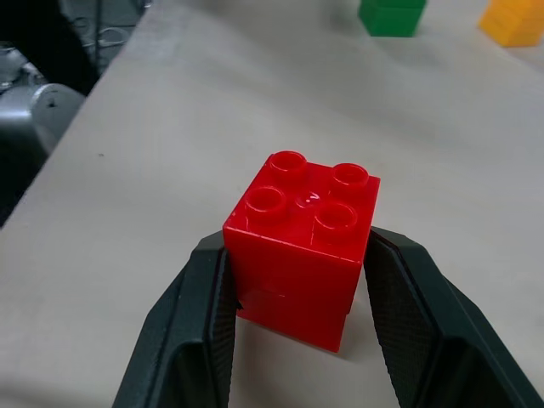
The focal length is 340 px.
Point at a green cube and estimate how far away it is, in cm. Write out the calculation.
Pixel: (384, 21)
Edges: (360, 17), (418, 22)
Span in the image = √((418 − 360)² + (22 − 17)²) = 58 px
Real span ≈ 4.2 cm
Distance = focal length × real span ÷ span in the image = 340 × 4.2 ÷ 58 = 24.6 cm
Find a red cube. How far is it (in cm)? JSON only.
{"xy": [295, 233], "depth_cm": 7.8}
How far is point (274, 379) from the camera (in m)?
0.10
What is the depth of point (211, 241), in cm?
8.8
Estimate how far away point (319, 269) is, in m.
0.08
